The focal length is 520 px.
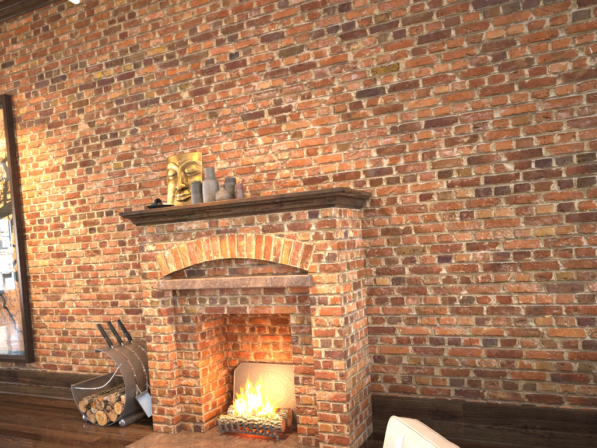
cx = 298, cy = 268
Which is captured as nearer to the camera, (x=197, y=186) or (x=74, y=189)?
(x=197, y=186)

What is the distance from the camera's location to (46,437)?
4514 millimetres

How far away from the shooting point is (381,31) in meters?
3.91

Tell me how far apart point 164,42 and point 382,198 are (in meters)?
2.57

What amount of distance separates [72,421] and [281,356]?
2174 millimetres

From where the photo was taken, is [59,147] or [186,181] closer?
[186,181]

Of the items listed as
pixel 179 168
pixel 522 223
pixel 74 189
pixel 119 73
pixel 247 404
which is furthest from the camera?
pixel 74 189

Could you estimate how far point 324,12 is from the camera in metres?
4.09

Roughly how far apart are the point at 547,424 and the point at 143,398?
330 centimetres

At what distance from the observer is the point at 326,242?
3.63 m

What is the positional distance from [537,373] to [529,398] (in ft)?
0.63

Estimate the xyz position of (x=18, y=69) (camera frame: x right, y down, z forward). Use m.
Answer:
(-3.07, -2.18, 5.67)

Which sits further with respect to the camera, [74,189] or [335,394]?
[74,189]

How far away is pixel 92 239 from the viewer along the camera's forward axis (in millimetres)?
5367

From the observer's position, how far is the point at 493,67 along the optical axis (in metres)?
3.58

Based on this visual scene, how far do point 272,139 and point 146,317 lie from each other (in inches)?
72.7

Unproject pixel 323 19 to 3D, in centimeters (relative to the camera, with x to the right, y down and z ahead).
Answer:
(20, -197, 410)

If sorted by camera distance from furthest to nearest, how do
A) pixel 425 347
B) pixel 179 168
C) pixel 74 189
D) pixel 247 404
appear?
pixel 74 189 > pixel 179 168 > pixel 247 404 > pixel 425 347

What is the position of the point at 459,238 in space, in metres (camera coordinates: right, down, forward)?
(1.17, -0.21, 3.76)

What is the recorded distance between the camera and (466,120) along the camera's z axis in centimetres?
369

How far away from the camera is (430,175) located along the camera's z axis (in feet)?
12.5

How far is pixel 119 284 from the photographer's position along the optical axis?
17.2ft

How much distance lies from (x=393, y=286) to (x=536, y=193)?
1.20 m
